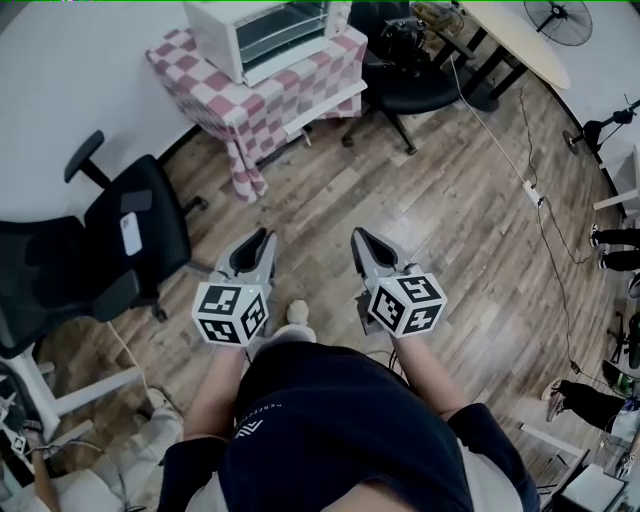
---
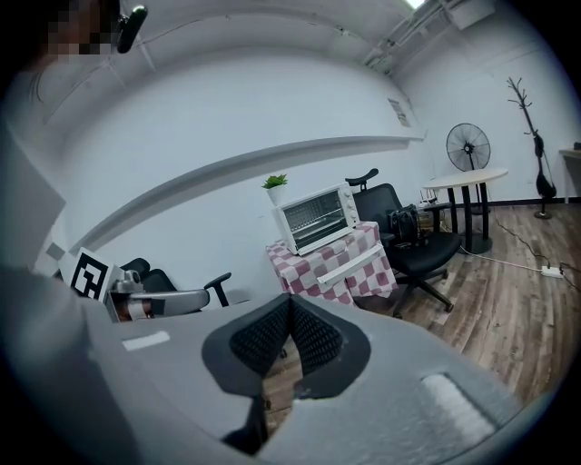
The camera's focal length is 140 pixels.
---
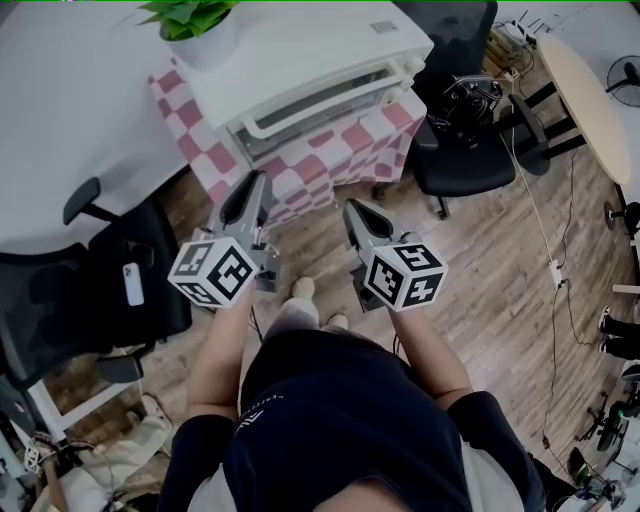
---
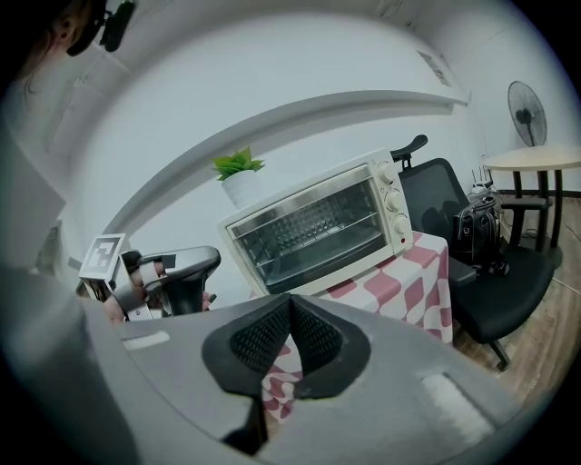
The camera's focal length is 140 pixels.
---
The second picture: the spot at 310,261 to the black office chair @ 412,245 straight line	779 mm.
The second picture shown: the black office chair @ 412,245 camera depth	768 mm.
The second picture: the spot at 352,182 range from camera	1222 mm.
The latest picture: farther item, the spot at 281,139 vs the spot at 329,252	The spot at 281,139.
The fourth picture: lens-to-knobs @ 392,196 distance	252 mm.
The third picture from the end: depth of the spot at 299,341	87 mm.
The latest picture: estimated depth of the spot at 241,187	342 mm.
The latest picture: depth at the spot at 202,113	555 mm.
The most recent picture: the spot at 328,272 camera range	314 mm.
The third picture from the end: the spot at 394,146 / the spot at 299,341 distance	2570 mm.
